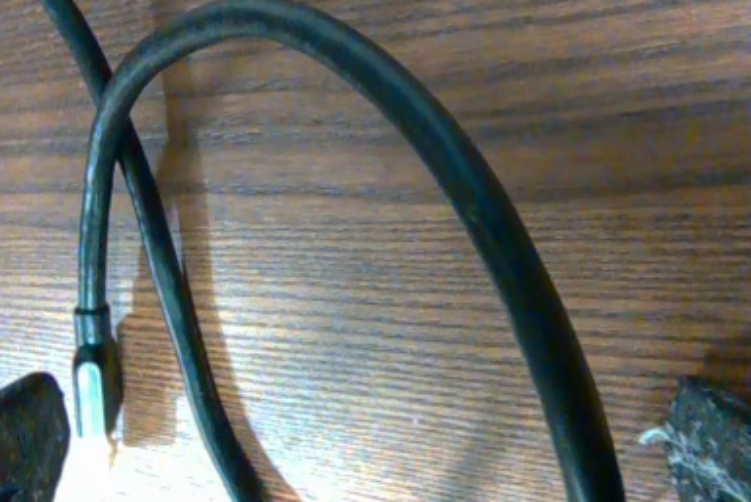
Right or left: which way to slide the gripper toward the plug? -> Left.
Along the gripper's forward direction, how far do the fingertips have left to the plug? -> 4.6 centimetres.
